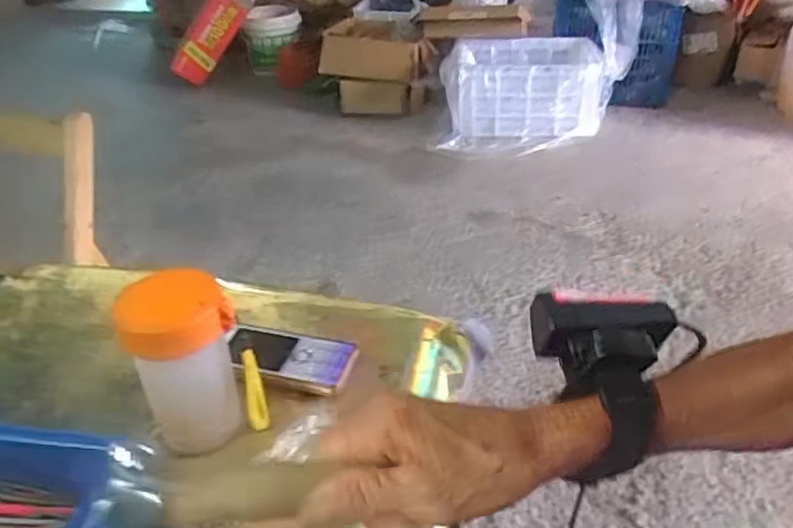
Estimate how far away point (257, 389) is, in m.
0.497
